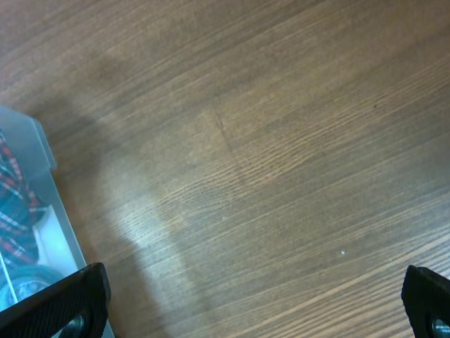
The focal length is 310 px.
**Report the distance the plaid cloth at x=15, y=209 lies ahead of the fingertips along the gripper's heading. (Unit: cm)**
Roughly 16.3 centimetres ahead of the tips.

**Operator question: is the plaid cloth at x=15, y=209 to the gripper's left in this view? Reply YES or NO.**
YES.

